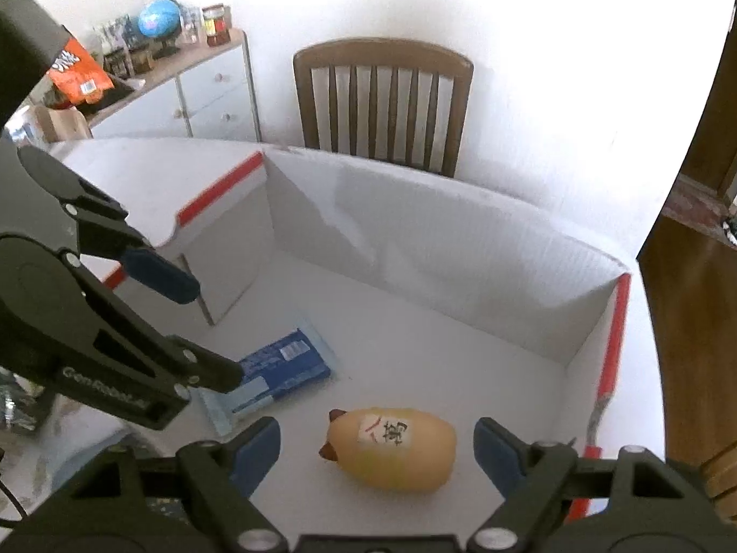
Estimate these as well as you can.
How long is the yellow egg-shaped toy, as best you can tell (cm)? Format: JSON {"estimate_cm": 6.9}
